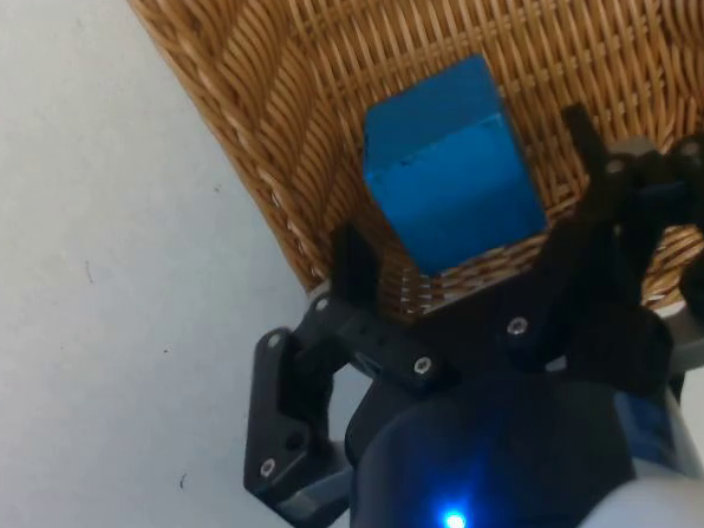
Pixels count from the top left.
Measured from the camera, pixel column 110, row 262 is 0.35 meters away.
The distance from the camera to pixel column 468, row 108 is 0.24 meters.
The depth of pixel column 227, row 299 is 0.37 meters.
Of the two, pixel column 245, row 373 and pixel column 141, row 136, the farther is pixel column 245, row 373.
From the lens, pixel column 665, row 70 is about 0.27 meters away.
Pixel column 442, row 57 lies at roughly 0.27 meters from the camera.
